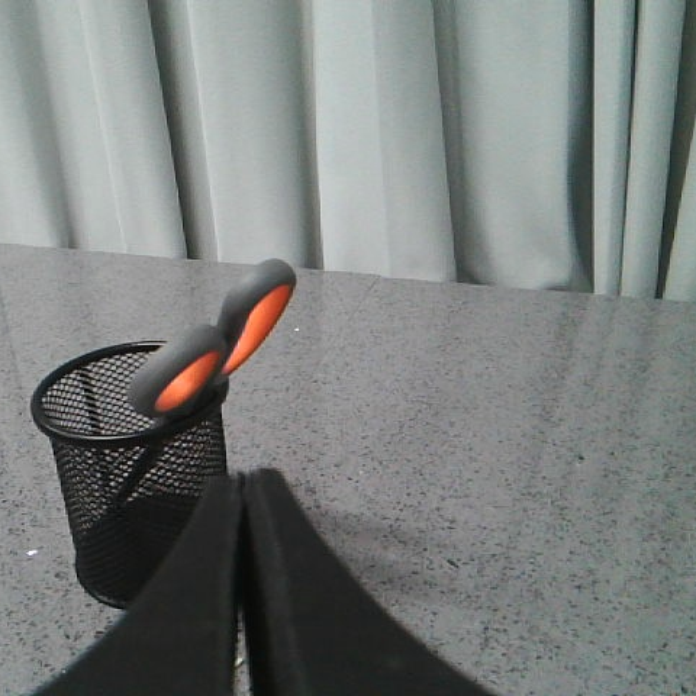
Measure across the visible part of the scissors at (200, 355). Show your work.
True span ≈ 7.3 cm
Edges: (139, 411), (294, 271)
Apparent span = √((294 - 139)² + (411 - 271)²) = 209 px
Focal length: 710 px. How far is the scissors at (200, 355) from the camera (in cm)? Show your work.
Depth = focal length × true span / apparent span = 710 × 7.3 / 209 = 24.8 cm
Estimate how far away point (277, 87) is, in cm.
65.9
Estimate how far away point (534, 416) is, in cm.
44.6
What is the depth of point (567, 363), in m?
0.502
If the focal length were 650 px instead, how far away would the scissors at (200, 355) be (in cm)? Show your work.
Depth = focal length × true span / apparent span = 650 × 7.3 / 209 = 22.7 cm
